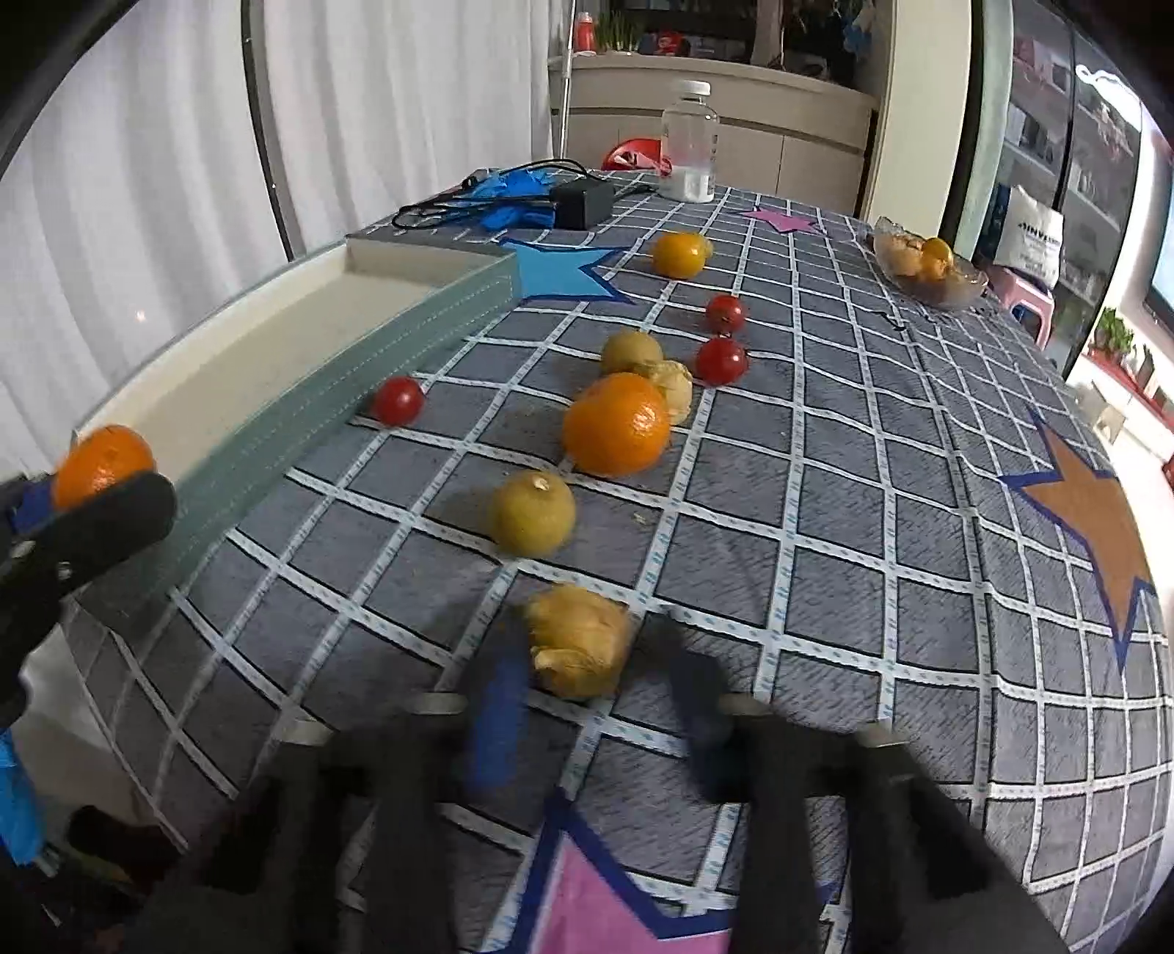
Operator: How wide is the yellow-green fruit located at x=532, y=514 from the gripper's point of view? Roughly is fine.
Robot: 25 mm.
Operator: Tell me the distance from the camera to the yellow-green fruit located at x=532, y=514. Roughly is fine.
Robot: 130 mm.
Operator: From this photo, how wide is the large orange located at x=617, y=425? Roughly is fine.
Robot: 37 mm.
